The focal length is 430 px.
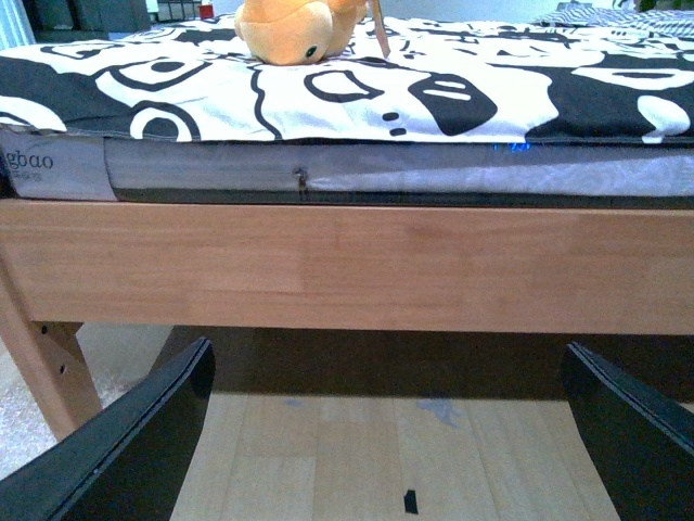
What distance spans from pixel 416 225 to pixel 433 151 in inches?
2.91

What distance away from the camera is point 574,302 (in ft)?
1.561

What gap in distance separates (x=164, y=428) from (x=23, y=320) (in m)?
0.538

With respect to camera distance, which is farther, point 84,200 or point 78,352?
point 78,352

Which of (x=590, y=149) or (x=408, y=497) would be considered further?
(x=408, y=497)

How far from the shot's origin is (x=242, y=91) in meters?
0.401

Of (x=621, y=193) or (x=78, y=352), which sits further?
(x=78, y=352)

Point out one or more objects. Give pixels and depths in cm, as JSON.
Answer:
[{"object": "wooden bed rail", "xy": [347, 266], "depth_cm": 45.6}, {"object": "grey mattress", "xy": [434, 175], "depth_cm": 40.8}, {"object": "wooden floor", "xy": [488, 424], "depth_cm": 71.5}]

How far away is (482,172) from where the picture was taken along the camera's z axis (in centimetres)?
40.5

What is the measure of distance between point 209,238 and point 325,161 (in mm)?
145

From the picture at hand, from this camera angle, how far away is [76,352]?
576 mm

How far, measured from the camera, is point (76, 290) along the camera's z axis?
0.475m

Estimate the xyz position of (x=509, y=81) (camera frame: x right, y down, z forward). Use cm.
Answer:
(16.0, -18.2, 42.3)

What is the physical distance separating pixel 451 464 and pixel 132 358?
624 millimetres

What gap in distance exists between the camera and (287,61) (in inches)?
18.57

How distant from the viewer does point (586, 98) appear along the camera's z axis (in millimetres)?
401

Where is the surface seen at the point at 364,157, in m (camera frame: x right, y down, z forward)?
(0.017, -0.101, 0.402)

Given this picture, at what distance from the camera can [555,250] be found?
444 millimetres
